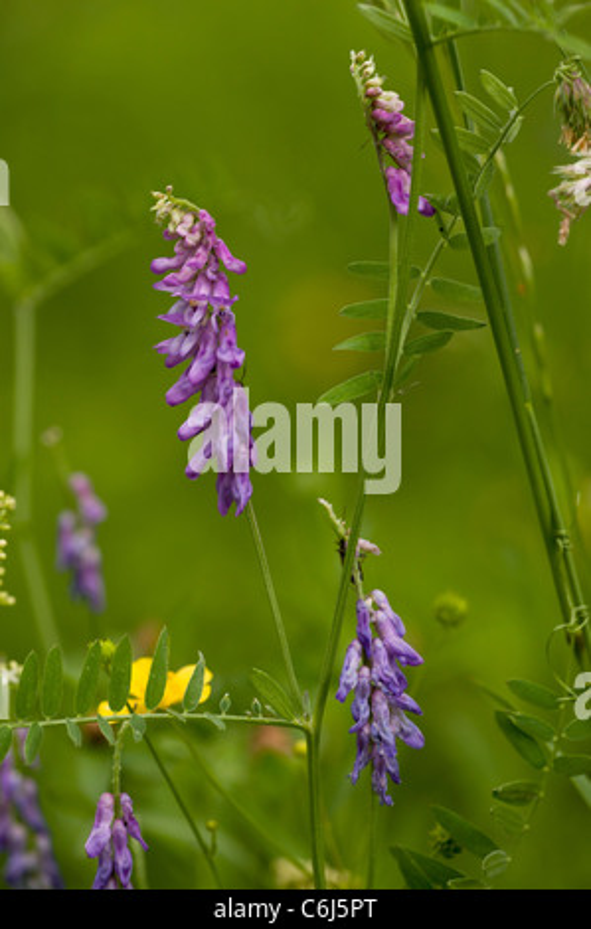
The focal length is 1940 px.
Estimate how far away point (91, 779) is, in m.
0.448
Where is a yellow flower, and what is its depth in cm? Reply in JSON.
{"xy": [168, 692], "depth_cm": 35.4}
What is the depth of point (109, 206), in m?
0.466
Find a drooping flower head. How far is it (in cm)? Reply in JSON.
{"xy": [204, 346], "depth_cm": 30.3}
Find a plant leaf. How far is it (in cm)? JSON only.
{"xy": [157, 673], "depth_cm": 32.3}
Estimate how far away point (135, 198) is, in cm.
46.4
